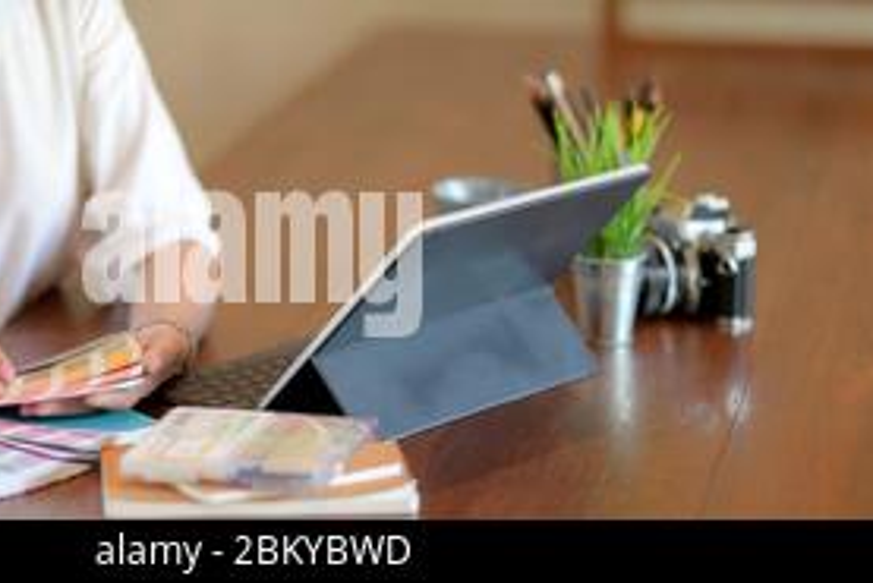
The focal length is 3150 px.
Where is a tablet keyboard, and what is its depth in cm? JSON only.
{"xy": [234, 379], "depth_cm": 228.5}
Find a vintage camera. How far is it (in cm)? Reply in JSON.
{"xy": [701, 266], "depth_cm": 241.6}
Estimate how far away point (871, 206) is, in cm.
277.1
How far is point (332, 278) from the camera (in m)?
2.531
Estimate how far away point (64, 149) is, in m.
2.559
